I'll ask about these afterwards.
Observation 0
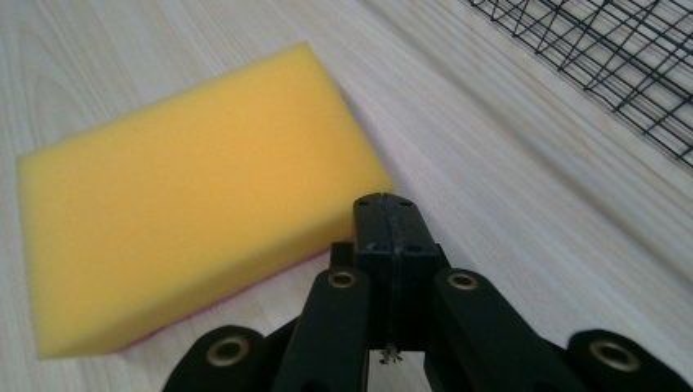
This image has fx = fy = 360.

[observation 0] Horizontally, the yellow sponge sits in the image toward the left.
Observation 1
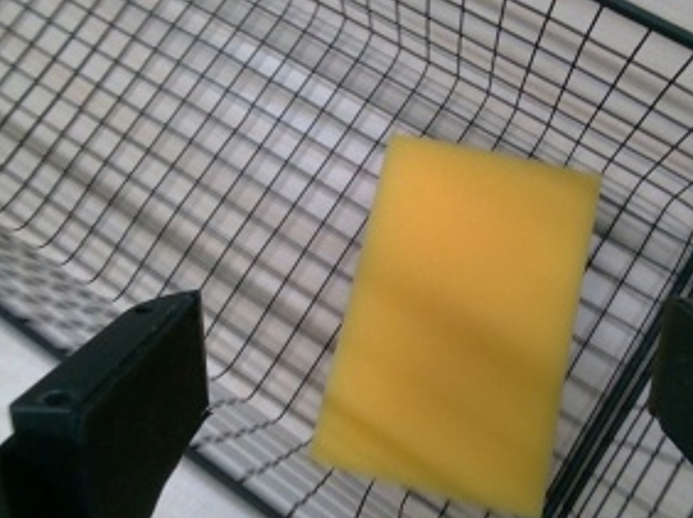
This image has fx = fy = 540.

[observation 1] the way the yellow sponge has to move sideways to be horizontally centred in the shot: left.
